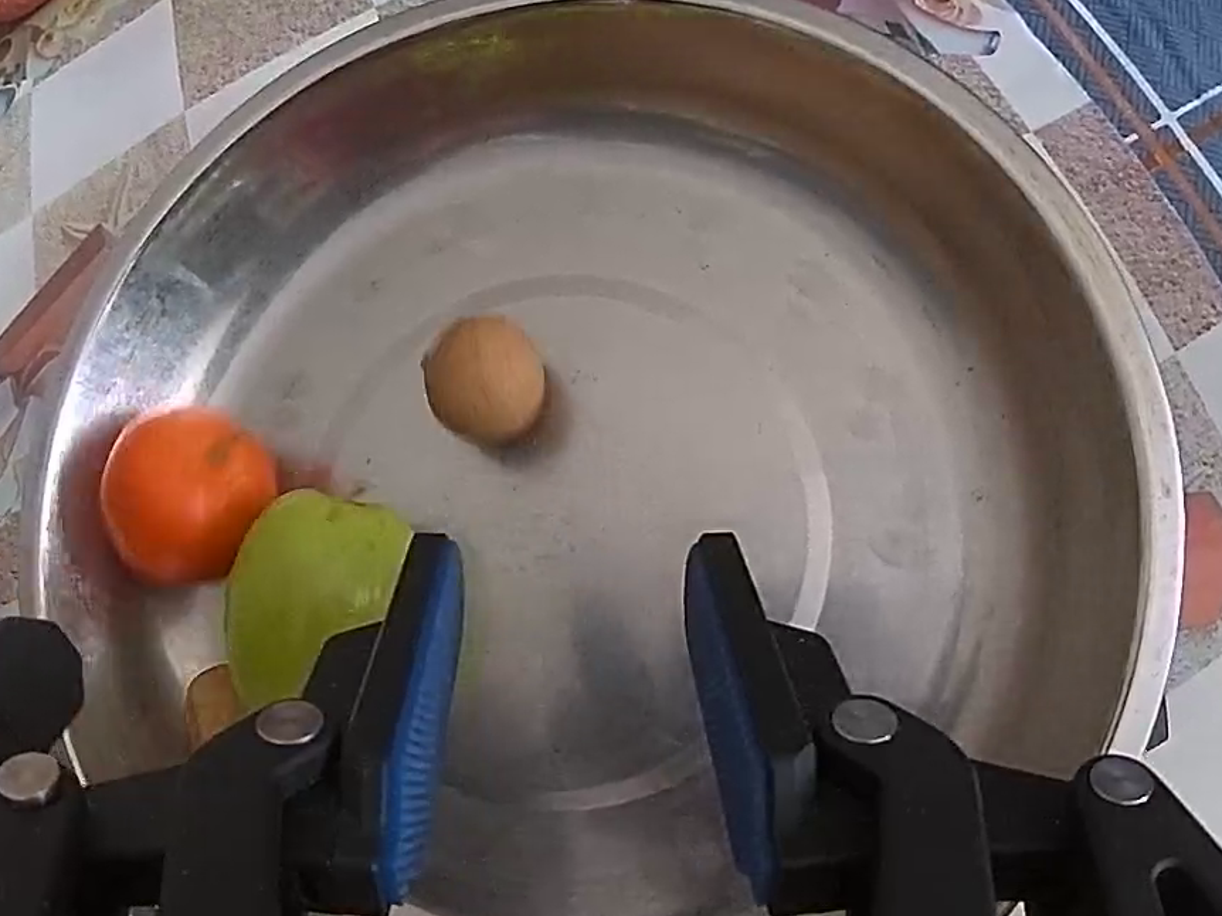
If a tool sweeps the small round brown fruit at (486, 376) leftward in the camera image, does the small round brown fruit at (486, 376) get closer to the orange fruit at (187, 478)? yes
Suppose the green apple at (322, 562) moved straight down the image without any sideways drift. Would it end up in the left half of the frame? yes
Where should a text box go to avoid covering the green apple, left or right? right
Pulling a string tight with the small round brown fruit at (486, 376) as the anchor and the orange fruit at (187, 478) as the far end, which way does it stretch in the image, left or right? left
